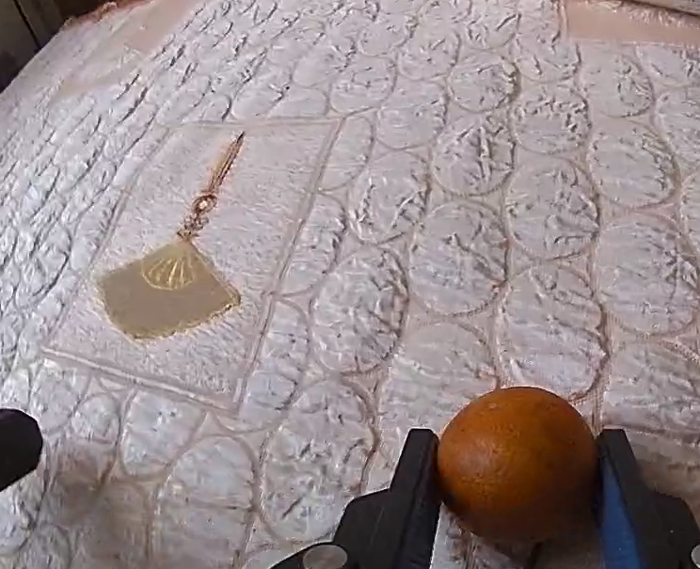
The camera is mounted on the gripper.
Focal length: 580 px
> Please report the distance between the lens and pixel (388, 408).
146 mm
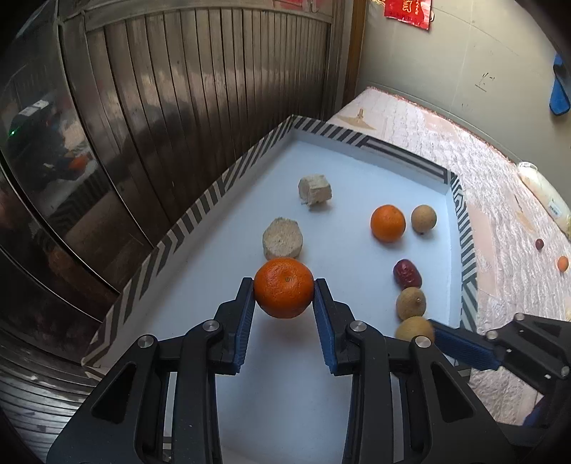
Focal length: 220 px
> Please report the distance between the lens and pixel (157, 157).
206 mm
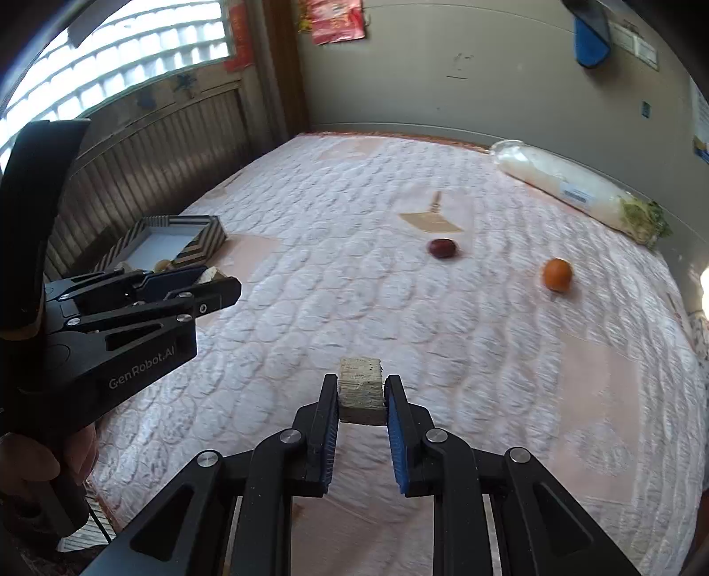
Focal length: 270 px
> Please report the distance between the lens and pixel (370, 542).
117 mm
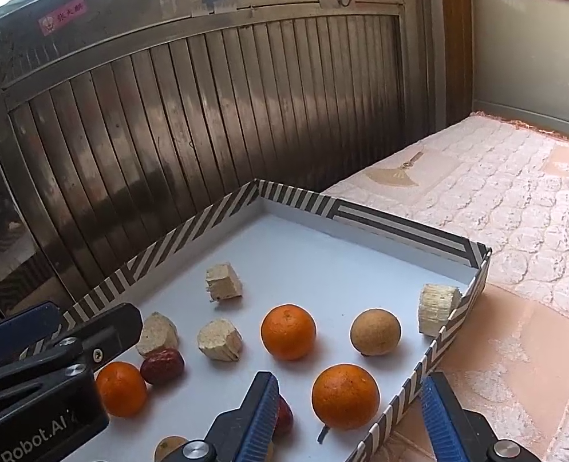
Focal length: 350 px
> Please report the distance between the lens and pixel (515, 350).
164 mm
